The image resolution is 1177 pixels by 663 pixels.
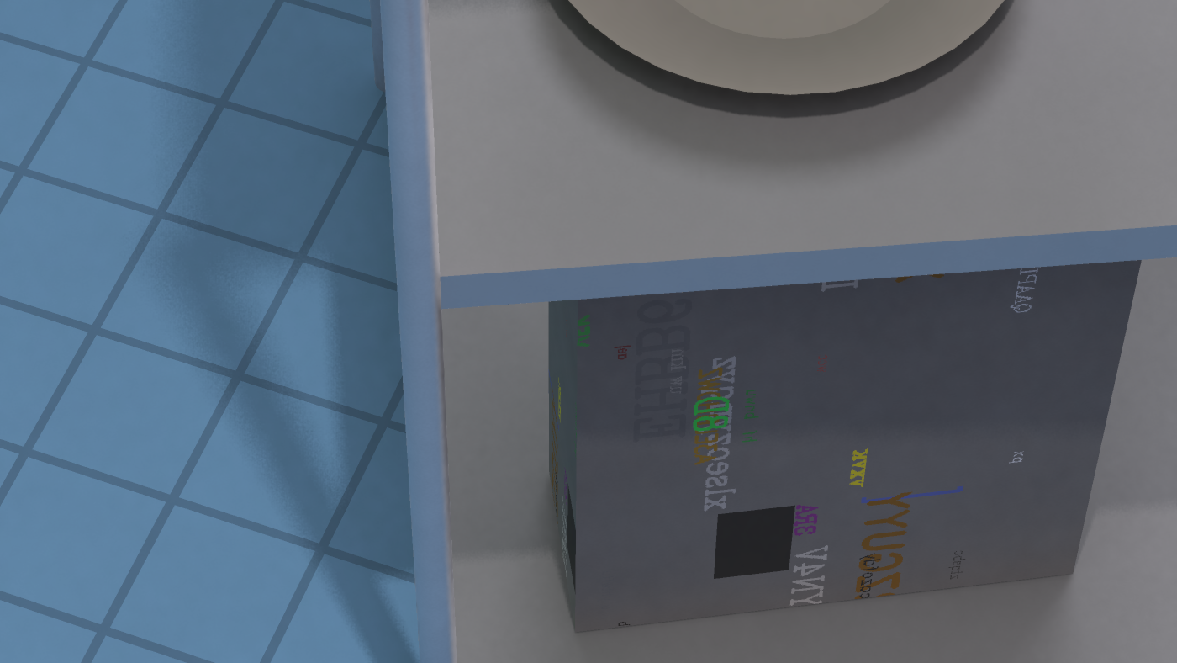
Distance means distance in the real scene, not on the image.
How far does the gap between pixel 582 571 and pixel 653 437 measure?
0.249 feet

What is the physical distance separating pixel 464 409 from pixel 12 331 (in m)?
0.17

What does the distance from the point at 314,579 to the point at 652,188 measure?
11.26 inches

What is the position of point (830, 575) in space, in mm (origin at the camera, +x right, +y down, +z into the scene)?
(80, 81, 1191)

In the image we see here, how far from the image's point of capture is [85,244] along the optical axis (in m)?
1.31

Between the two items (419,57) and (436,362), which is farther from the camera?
(436,362)

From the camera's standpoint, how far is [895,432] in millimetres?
1127

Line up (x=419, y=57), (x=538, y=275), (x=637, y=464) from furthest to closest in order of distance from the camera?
(x=637, y=464) → (x=538, y=275) → (x=419, y=57)

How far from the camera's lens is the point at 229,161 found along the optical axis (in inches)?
52.45

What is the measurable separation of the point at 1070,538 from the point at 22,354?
0.38m

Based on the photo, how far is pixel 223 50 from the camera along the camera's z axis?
1364 mm

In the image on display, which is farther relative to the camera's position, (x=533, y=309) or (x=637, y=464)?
(x=533, y=309)

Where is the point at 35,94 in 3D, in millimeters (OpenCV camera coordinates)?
(-207, -89, 1350)

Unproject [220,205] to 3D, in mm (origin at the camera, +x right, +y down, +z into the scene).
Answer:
(-135, -46, 1320)

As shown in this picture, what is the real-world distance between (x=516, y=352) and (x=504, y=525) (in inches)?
2.83

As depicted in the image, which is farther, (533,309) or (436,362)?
(533,309)

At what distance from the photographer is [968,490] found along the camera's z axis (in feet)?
3.81

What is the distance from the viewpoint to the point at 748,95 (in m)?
1.01

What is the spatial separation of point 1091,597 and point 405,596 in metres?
0.23

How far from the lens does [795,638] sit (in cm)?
119.7

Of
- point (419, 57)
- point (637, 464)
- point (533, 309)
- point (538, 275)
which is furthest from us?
point (533, 309)

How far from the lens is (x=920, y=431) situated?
1128 millimetres

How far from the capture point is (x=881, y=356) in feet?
3.58
